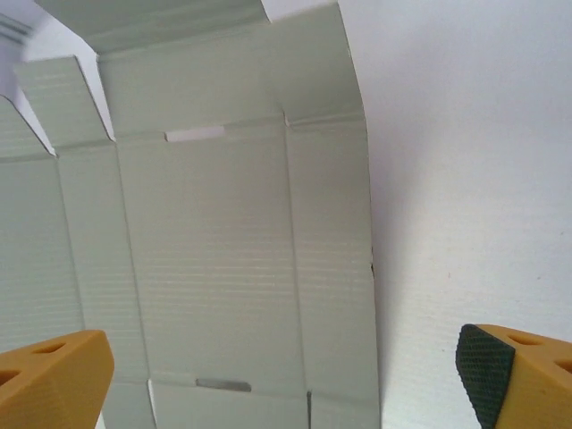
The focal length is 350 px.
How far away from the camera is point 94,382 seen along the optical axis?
87mm

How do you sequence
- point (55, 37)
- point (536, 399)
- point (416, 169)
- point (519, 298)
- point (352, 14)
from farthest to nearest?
point (55, 37)
point (352, 14)
point (416, 169)
point (519, 298)
point (536, 399)

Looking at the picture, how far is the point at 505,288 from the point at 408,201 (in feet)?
0.184

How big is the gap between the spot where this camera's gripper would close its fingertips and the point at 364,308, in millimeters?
90

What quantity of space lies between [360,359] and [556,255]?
0.321ft

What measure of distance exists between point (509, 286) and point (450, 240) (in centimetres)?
3.0

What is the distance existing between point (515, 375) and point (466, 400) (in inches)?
3.61

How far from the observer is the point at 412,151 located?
0.175 metres

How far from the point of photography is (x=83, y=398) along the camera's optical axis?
0.082 metres

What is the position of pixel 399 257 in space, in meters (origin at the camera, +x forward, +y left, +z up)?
(0.172, -0.055, -0.022)

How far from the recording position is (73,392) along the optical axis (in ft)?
0.259

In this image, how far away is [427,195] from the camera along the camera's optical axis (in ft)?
0.550

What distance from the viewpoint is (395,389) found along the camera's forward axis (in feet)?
0.544

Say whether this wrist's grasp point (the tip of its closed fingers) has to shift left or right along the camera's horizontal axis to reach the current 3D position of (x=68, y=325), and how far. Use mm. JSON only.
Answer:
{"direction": "left", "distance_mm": 138}

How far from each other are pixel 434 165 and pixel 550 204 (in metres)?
0.049

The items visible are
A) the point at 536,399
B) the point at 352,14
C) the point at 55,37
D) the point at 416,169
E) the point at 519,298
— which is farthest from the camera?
the point at 55,37

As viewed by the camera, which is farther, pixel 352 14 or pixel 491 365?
pixel 352 14

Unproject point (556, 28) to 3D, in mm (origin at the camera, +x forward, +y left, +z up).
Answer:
(145, -112, 78)

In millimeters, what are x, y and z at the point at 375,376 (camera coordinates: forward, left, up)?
(171, -43, -80)

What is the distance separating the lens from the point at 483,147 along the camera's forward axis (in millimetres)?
156

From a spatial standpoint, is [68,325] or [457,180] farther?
[68,325]

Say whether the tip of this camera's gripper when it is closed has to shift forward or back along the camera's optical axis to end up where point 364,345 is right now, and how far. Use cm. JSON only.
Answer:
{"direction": "forward", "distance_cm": 8.1}

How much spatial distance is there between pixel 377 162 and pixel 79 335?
152 mm

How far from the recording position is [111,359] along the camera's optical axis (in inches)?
3.77

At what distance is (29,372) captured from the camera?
0.226 feet

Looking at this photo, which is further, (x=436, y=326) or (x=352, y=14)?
(x=352, y=14)

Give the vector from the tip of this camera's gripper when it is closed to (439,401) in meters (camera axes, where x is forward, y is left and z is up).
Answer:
(0.060, -0.066, -0.048)
